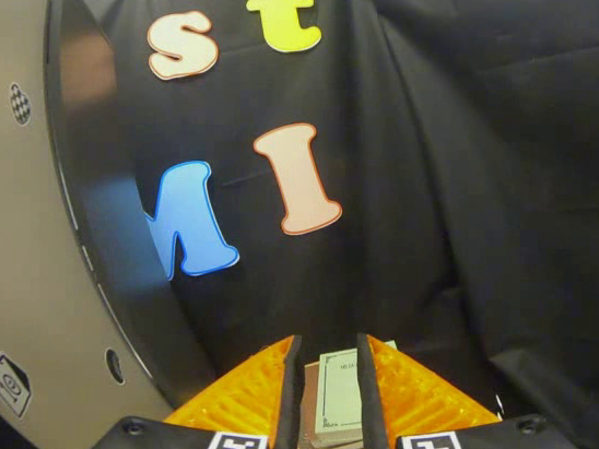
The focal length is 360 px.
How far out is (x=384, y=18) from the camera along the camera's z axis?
0.846 metres

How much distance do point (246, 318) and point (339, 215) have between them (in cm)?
40.1

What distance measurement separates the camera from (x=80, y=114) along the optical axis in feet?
1.196

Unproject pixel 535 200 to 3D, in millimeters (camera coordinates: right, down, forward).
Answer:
(513, -49, 638)

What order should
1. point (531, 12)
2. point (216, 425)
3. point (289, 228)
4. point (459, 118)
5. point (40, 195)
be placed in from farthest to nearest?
point (289, 228), point (459, 118), point (531, 12), point (40, 195), point (216, 425)

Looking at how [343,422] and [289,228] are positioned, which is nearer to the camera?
[343,422]

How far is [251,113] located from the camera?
0.865 metres

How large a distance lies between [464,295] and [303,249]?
459 millimetres

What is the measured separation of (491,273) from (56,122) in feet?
3.004

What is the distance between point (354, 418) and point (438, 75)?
0.891m

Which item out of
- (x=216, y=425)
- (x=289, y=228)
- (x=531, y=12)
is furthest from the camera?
(x=289, y=228)

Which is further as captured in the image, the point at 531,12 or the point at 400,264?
the point at 400,264

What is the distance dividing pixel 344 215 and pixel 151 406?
735 millimetres

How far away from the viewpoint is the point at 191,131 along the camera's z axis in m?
0.808

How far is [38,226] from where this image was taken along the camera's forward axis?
257 mm

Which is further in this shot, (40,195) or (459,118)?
(459,118)

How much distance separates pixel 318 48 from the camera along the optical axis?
90.0cm

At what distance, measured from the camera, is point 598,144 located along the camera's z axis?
483 mm

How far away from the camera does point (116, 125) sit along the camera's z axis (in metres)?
0.564

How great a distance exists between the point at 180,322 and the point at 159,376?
0.847 ft

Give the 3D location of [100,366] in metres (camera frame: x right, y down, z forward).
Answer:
(-0.199, 0.163, 0.279)

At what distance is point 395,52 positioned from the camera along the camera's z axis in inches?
32.47

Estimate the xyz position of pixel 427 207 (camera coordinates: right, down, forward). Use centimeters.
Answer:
(34.0, -4.9, 88.0)
